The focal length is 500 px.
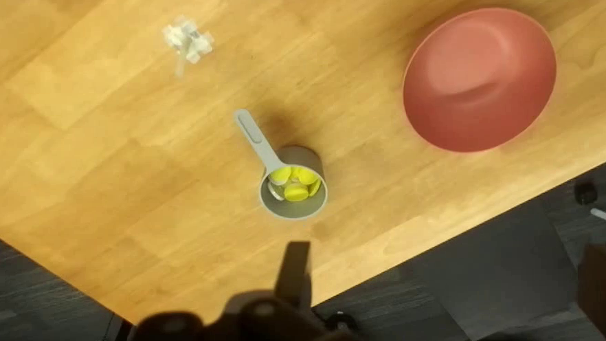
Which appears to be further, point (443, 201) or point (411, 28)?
point (443, 201)

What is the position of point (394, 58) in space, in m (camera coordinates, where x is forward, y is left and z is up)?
(0.590, -0.108, 0.131)

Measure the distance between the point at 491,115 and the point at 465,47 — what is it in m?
0.090

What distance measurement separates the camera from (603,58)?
1.912 feet

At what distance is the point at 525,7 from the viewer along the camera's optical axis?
1.816 ft

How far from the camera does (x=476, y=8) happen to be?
1.825 ft

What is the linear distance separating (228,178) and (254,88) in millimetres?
139

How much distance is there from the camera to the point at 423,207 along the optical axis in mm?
716

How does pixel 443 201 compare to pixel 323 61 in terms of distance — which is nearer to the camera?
pixel 323 61

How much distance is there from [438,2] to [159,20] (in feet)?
0.995

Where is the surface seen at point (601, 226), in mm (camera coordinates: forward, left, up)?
(1638, -1023, -191)

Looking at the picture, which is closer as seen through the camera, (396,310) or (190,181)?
(190,181)

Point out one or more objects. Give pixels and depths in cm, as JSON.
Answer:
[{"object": "bowl", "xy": [479, 88], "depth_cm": 60.1}]

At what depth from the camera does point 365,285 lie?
6.032ft

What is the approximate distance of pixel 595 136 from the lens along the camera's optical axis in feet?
2.111

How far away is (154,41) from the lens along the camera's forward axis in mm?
587

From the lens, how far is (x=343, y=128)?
0.645m

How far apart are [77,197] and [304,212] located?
0.312m
